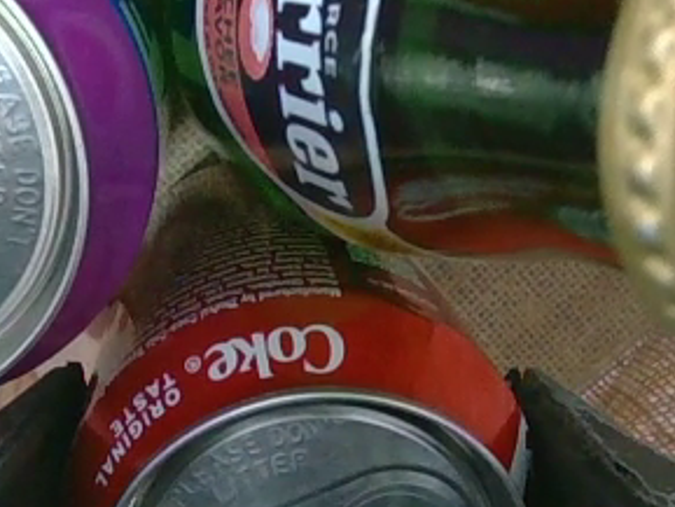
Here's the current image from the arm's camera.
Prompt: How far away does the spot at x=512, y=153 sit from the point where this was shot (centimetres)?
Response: 7.0

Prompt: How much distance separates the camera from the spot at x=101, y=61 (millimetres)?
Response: 94

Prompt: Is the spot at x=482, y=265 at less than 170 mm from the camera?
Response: no

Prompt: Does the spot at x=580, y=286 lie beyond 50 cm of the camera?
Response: no

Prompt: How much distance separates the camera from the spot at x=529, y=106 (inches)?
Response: 2.6

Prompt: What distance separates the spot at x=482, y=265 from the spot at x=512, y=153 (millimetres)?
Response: 156

